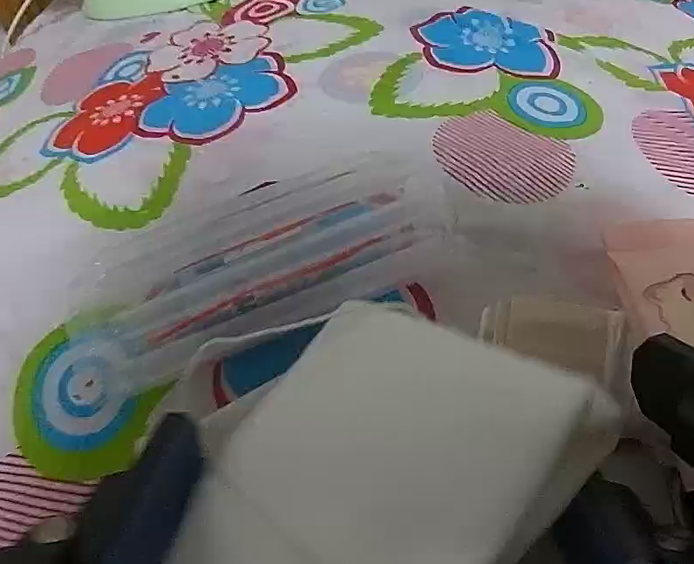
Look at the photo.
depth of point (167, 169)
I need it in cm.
approx. 19.8 centimeters
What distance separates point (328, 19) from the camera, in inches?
approx. 10.9 inches
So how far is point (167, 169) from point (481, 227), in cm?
approx. 12.0 centimeters
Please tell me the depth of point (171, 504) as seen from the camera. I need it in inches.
approx. 3.3 inches
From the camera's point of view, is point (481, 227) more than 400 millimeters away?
no
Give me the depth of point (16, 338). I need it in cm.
approx. 15.1 centimeters
